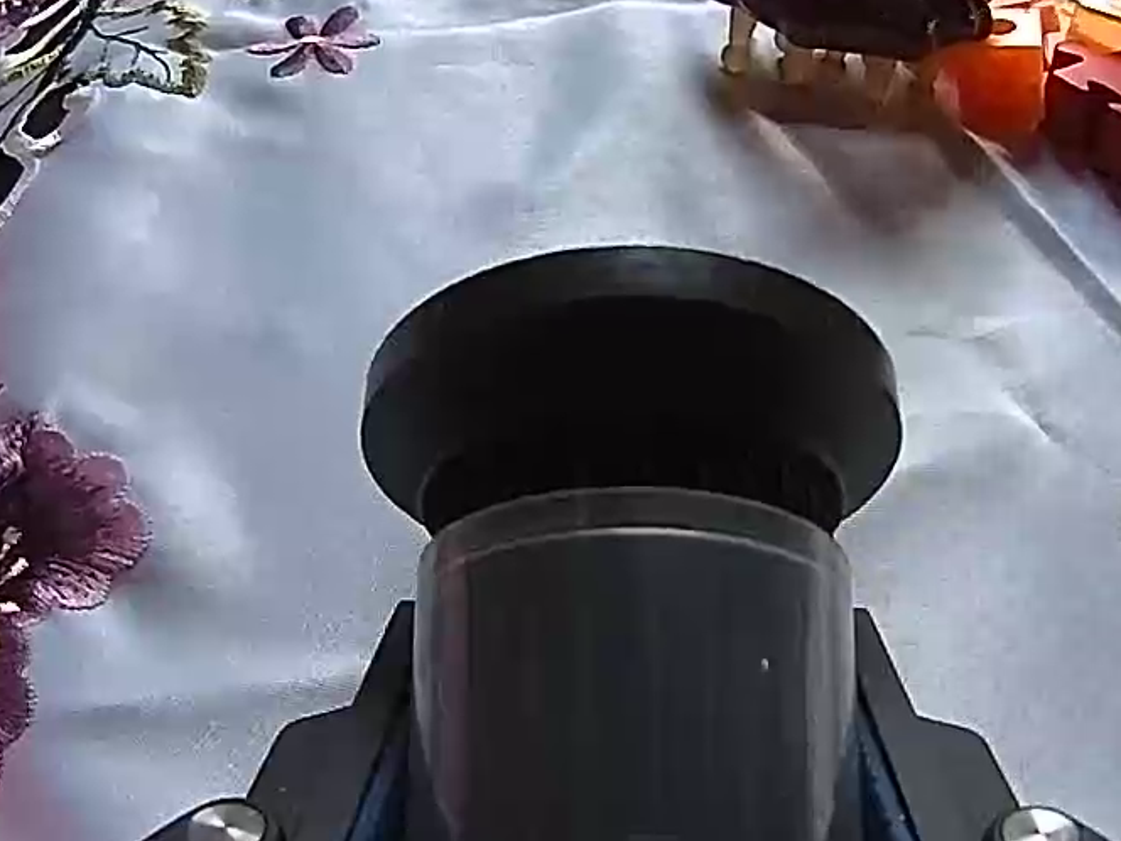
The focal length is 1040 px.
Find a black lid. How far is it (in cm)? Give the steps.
Pixel: (601, 363)
Edge pixels: (366, 389), (895, 386)
Size in pixels = sqrt((895 - 366)**2 + (389 - 386)**2) = 529 px
Physical size ~ 5.1 cm
Depth = focal length * physical size / size in pixels = 1040 * 5.1 / 529 = 10.0 cm
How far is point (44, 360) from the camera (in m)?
0.150
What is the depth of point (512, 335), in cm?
9.3
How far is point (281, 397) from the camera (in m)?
0.151
